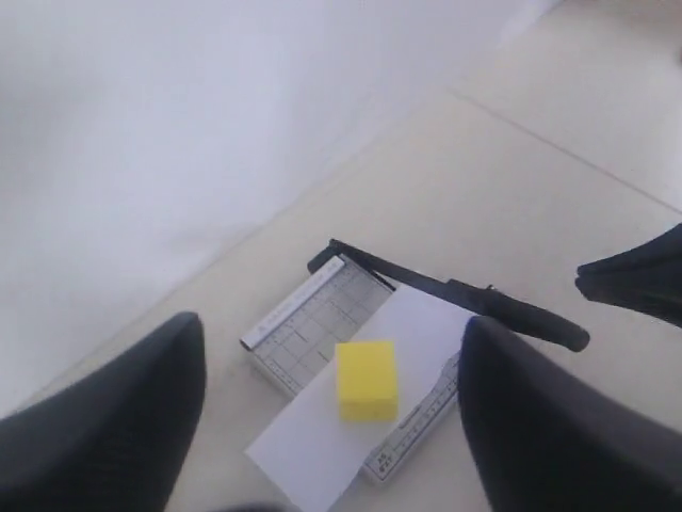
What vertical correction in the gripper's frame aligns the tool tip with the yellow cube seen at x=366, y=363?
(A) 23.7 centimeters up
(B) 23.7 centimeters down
(B) 23.7 centimeters down
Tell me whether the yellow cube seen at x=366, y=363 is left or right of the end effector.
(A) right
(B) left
(A) right
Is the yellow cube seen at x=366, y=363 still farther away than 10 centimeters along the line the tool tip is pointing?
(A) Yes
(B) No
(A) Yes
